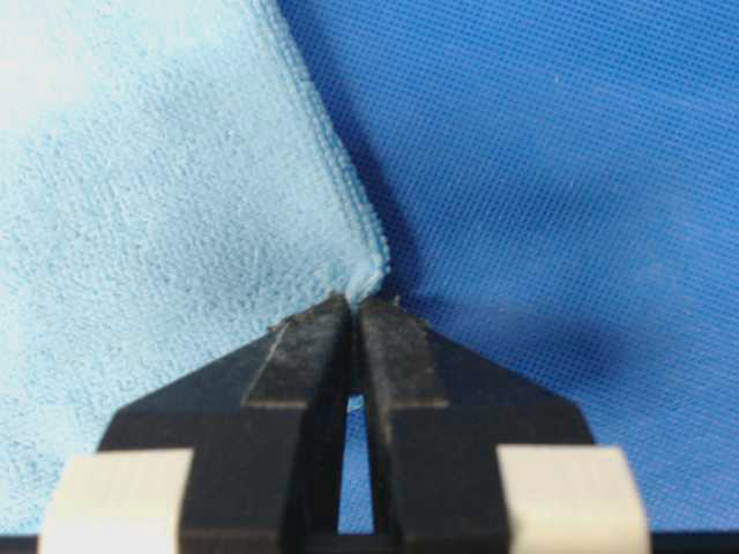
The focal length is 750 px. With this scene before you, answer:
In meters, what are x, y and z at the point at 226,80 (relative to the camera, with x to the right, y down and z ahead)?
(-0.029, -0.044, 0.160)

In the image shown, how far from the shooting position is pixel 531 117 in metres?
0.140

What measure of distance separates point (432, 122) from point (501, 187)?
0.018 metres

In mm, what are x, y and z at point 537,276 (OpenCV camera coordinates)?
(33, -2, 142)

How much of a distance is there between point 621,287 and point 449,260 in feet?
0.107

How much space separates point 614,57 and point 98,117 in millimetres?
106

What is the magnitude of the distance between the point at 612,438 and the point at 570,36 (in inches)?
2.99

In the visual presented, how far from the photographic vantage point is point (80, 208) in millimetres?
161

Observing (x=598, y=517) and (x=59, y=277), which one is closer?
(x=598, y=517)

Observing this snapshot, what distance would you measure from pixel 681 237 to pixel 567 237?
0.021 m

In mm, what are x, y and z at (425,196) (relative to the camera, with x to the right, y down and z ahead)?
(11, -17, 142)

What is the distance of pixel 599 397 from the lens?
0.143m

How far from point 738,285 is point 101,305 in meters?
0.128

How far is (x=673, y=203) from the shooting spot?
0.139 metres

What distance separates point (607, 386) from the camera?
14.2 centimetres

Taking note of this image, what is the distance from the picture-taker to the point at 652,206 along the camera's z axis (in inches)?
5.48

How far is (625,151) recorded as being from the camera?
13.9 cm

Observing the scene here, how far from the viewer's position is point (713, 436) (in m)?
0.141

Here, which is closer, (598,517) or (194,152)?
(598,517)

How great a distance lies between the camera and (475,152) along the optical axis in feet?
0.461

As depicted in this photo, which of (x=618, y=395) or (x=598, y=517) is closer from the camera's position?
(x=598, y=517)
